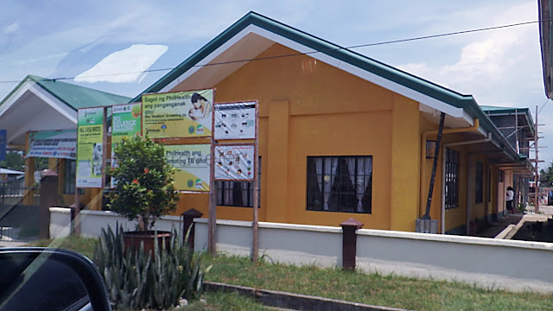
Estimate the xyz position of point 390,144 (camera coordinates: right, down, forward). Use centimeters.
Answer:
(261, -25, 1168)

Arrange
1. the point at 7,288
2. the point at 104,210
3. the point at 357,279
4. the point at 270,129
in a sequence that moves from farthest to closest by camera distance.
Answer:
the point at 104,210
the point at 270,129
the point at 357,279
the point at 7,288

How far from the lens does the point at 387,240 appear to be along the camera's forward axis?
31.2 ft

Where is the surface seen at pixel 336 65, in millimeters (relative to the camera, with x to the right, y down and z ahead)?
(1354, -2035, 11562)

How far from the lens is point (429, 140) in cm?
1207

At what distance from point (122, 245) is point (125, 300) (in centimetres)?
90

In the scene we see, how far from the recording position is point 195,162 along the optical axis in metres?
11.4

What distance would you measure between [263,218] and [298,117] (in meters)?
2.74

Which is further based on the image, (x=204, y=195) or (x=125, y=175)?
(x=204, y=195)

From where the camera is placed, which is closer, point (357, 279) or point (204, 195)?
point (357, 279)

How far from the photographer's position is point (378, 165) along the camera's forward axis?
466 inches

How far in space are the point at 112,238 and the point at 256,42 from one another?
6835 mm

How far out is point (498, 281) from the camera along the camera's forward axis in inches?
334

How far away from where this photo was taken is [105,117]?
1306cm

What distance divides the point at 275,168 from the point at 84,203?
21.0ft

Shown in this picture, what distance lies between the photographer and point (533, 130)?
32.3 meters

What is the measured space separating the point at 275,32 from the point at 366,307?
7095 mm

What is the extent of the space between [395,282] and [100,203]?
412 inches

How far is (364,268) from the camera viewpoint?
970 centimetres

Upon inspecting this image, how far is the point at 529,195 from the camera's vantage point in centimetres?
5466

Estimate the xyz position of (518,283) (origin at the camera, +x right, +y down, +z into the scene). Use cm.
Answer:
(393, 209, 834)

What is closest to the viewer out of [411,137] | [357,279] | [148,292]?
[148,292]

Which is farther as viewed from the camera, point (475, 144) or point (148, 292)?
point (475, 144)
